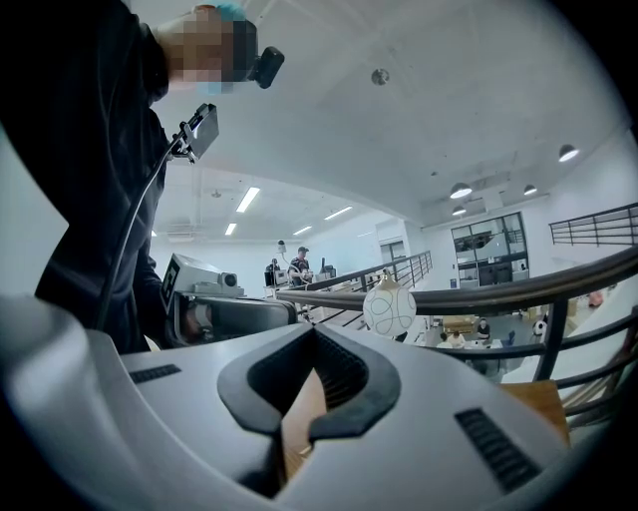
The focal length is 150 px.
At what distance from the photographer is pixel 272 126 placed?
1.426 meters

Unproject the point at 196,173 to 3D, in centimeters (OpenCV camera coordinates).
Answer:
(-263.6, -175.3, 258.6)

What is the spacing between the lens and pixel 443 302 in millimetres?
394

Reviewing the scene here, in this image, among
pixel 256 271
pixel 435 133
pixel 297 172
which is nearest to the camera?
pixel 297 172

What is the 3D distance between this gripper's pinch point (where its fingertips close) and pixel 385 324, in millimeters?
279

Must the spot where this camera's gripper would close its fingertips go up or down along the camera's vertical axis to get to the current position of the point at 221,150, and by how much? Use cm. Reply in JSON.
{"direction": "up", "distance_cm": 95.8}

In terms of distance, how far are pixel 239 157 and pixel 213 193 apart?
2000mm

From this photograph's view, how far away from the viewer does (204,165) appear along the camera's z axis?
1094 millimetres

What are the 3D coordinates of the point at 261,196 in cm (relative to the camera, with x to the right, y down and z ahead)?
(-169.5, -175.5, 439.0)

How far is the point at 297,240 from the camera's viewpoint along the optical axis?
6691 mm

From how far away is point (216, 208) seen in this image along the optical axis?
14.550ft

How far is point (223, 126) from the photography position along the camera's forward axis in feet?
3.504

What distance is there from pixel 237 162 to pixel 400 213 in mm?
3858

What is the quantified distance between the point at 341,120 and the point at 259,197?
325.3cm

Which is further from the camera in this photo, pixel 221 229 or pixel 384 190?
pixel 221 229

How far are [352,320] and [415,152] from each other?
3977 mm

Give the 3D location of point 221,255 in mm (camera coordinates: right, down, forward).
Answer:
(-3788, 149, 5482)

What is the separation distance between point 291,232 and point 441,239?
6.786m

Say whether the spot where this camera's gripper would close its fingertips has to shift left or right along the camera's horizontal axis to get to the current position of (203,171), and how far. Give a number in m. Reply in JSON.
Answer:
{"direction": "left", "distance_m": 2.500}

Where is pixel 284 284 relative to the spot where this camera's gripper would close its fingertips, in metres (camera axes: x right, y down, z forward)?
(-1.052, 1.049, 4.843)

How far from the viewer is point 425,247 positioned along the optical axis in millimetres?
5889

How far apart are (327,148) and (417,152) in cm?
261.9

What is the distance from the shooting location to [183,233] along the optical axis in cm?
463.8

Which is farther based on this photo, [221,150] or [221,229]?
[221,229]

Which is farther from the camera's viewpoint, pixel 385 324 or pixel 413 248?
pixel 413 248

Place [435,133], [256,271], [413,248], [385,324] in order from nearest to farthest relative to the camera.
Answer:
[385,324], [435,133], [413,248], [256,271]

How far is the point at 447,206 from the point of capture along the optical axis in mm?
5191
